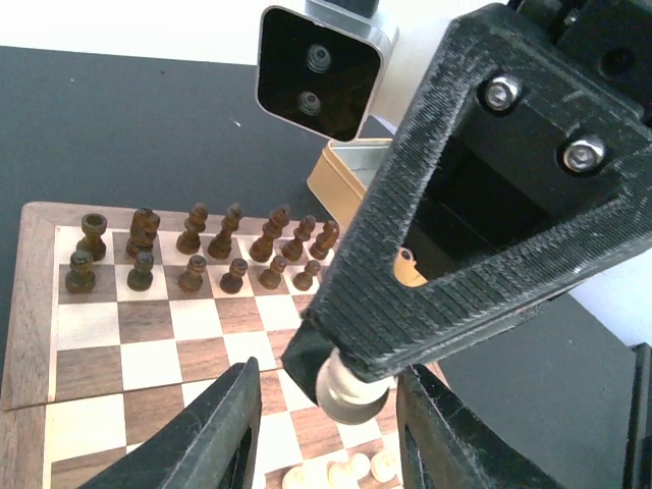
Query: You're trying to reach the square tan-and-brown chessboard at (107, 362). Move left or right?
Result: left
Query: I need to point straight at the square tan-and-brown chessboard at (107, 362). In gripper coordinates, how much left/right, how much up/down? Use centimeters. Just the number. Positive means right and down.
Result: [-12.4, 8.1]
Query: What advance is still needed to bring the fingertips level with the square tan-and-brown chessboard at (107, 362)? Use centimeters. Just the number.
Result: 9.7
